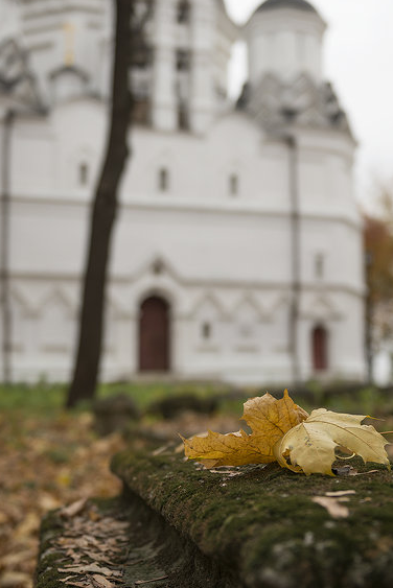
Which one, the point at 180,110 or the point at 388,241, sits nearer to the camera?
the point at 180,110

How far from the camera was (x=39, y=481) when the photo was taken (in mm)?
6129

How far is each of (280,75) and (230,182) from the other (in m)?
5.05

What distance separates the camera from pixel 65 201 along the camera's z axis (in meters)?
27.2

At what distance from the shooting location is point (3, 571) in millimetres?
4061

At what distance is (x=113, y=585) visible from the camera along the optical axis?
1.58 metres

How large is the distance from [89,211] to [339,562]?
87.4ft

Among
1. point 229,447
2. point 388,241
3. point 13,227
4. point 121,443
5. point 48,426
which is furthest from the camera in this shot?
point 388,241

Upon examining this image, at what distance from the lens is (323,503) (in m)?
1.11

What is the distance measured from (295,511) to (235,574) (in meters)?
0.23

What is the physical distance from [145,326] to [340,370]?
7212mm

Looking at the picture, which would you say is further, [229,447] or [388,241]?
[388,241]

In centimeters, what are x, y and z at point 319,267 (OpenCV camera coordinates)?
(454, -97, 2936)

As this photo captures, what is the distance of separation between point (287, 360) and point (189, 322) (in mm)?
3853

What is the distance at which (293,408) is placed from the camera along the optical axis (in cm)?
152

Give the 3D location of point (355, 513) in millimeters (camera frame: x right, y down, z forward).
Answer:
(210, 289, 1064)

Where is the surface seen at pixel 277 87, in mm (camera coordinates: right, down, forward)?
(3155, -8056, 30630)

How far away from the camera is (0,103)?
27.1 m

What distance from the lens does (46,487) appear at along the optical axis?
5.95m

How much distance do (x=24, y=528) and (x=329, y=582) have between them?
402cm

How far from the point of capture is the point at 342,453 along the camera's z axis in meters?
2.15

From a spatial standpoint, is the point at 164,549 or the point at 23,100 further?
the point at 23,100

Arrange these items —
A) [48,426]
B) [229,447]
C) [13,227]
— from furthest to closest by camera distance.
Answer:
[13,227]
[48,426]
[229,447]
